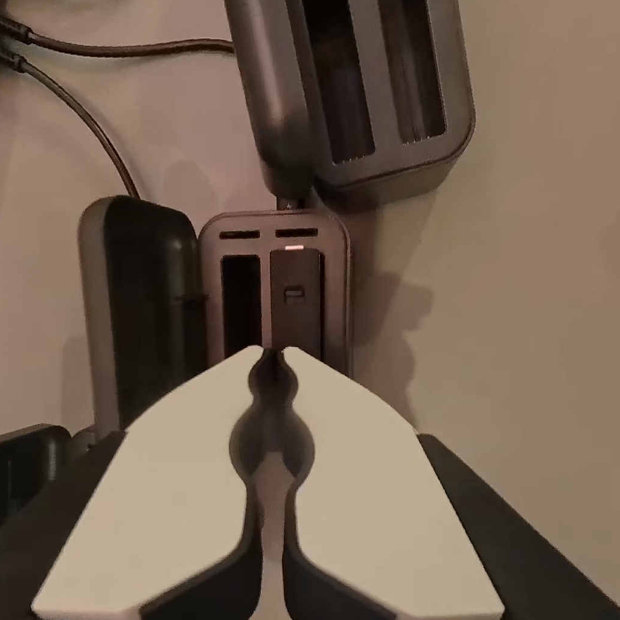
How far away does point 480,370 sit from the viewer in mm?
193

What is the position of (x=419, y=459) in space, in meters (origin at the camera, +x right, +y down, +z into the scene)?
(0.020, 0.029, 0.087)

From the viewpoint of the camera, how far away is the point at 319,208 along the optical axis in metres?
0.15

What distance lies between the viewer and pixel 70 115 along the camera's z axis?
0.690ft

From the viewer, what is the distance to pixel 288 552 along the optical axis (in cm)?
6.7

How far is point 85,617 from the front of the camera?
5.4 cm

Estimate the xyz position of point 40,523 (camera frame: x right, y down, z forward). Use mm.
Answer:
(-42, 33, 67)

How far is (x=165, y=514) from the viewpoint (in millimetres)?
71

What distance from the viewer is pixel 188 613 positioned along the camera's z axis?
0.194 ft

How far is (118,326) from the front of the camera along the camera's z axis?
0.398ft

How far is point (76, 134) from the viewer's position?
0.690ft

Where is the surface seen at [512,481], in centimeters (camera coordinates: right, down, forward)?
(8.1, 7.1, 19.2)

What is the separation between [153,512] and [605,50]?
204 millimetres
